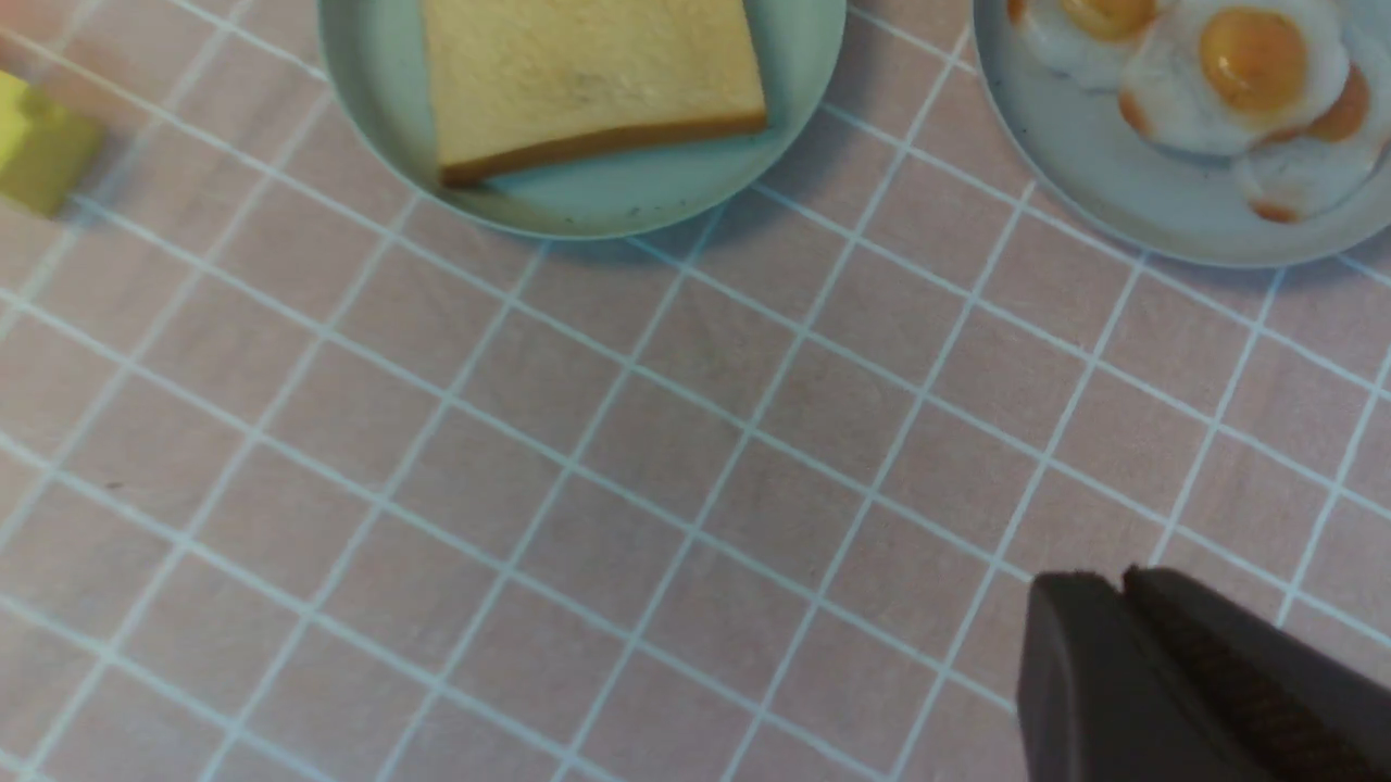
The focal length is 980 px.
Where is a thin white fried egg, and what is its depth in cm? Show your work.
Pixel: (1233, 77)
Opposite edges: (1122, 78), (1346, 78)
Span in pixels = 1346 − 1122 = 224 px
Physical span ≈ 8.5 cm
Distance = focal length × physical span ÷ span in pixels = 980 × 8.5 ÷ 224 = 37.2 cm
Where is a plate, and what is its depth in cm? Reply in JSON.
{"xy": [611, 197], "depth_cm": 35.8}
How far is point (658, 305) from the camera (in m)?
0.353
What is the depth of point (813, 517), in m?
0.340
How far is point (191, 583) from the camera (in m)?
0.322
